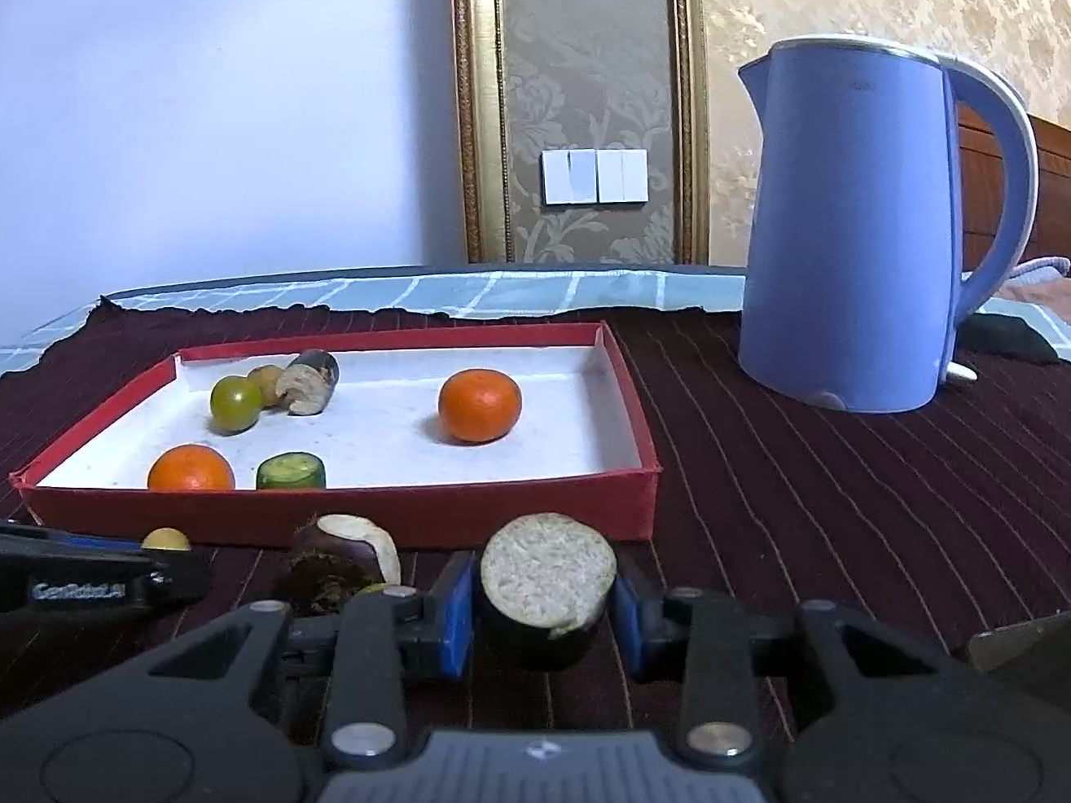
Is it a mistake to try to cover the orange @ <477, 402> with a cloth cut exactly to the outline of the blue jug?
no

If a gripper is opened to exactly fit the orange @ <477, 402> and then used on the blue jug, would the opening be too wide or too narrow?
too narrow

With the origin at the blue jug and x increasing to the left in the image, is the orange @ <477, 402>'s x coordinate positive or negative?
positive

Suppose the orange @ <477, 402> got nudged directly away from the blue jug. Would it move to the left or right in the image?
left

Turning the picture 90 degrees clockwise into portrait, which half would hold the dark striped cloth @ <984, 509>, the top or bottom?
bottom

